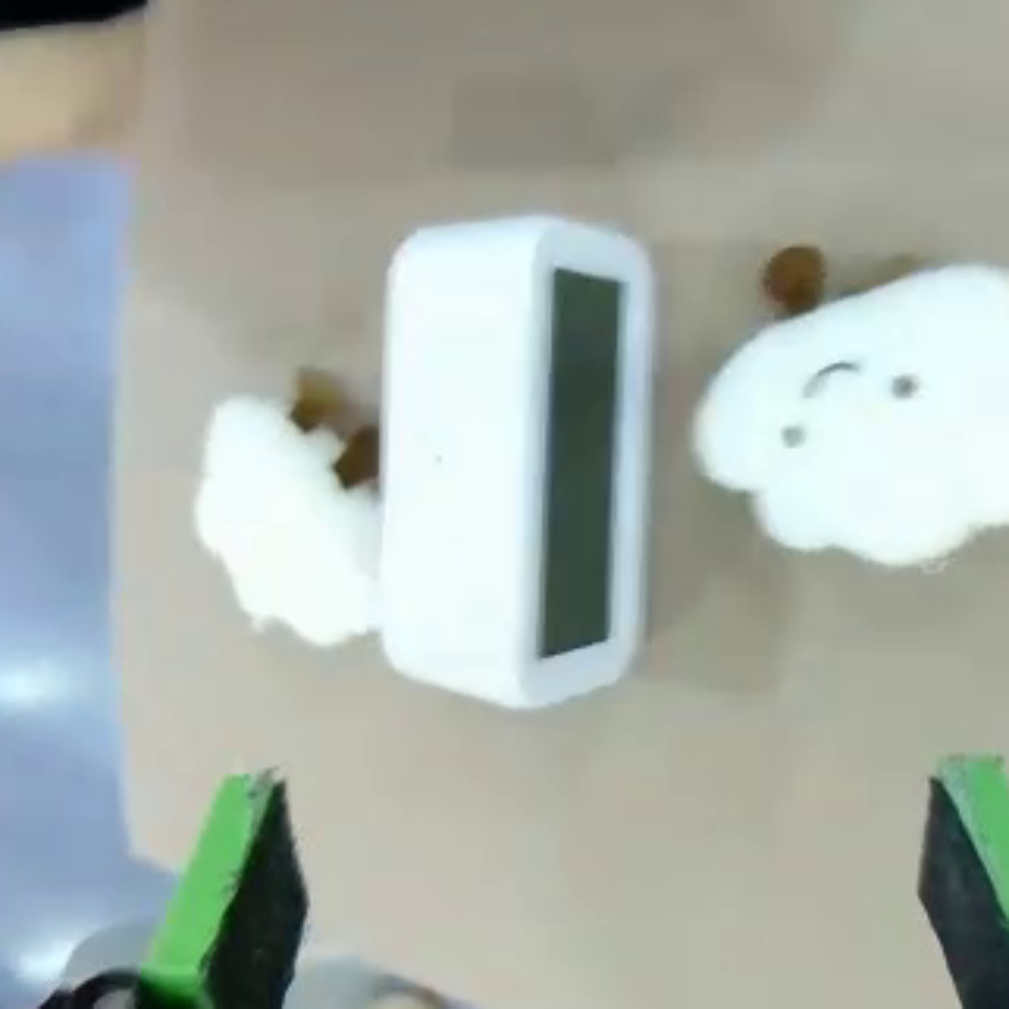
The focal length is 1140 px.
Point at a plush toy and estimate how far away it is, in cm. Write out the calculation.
Position in the image: (900, 418)
Opposite edges: (878, 561), (908, 277)
Span in pixels = √((908 − 878)² + (561 − 277)²) = 286 px
Actual span ≈ 7.1 cm
Depth = focal length × actual span / span in pixels = 1140 × 7.1 / 286 = 28.3 cm
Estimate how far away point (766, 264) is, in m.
0.331
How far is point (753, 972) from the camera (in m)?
0.344
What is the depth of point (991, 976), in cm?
10.6
